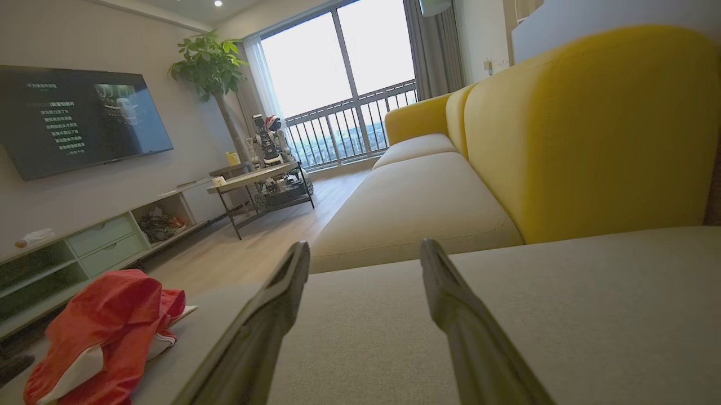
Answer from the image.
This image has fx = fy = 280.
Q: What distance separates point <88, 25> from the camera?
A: 2030 mm
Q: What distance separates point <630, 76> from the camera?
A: 413 mm
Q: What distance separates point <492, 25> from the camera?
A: 1609 mm
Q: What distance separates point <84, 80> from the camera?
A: 1919 mm
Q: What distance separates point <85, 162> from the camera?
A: 1849 mm
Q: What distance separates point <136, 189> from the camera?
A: 2211 mm
